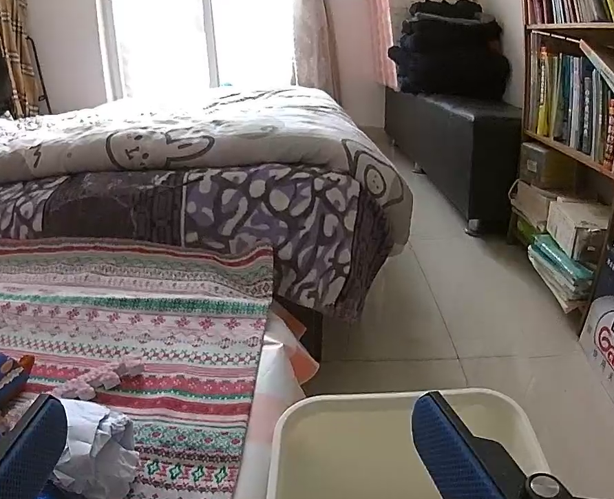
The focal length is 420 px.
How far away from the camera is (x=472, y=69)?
1644 mm

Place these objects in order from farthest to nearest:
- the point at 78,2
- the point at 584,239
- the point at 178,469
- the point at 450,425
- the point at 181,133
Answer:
the point at 78,2, the point at 584,239, the point at 181,133, the point at 178,469, the point at 450,425

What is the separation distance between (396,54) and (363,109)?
0.781 meters

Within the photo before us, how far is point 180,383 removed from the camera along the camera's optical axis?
1.206ft

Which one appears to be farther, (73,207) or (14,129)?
(14,129)

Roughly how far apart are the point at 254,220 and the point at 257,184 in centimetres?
6.0

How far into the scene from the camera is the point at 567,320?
903 millimetres

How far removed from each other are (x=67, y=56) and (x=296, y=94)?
1.898 metres

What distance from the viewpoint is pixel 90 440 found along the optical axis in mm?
232

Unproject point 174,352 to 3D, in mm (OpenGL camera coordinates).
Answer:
(-136, -106, -414)

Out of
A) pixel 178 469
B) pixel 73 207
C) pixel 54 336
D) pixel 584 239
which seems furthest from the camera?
pixel 584 239

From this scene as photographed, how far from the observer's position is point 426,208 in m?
1.566

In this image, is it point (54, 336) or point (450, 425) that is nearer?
point (450, 425)

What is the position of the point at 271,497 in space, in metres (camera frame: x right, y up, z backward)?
(-0.020, -0.175, -0.264)

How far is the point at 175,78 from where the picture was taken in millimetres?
2601

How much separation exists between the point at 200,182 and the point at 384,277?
0.605m

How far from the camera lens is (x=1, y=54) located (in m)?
1.958

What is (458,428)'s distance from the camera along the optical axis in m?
0.091

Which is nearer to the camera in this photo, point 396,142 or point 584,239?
point 584,239

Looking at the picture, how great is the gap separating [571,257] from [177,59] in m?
2.570

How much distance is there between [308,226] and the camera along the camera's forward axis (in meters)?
0.630

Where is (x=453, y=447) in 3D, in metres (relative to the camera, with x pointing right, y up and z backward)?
(0.036, -0.045, -0.088)

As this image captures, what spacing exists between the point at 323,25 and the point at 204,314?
2.309 m
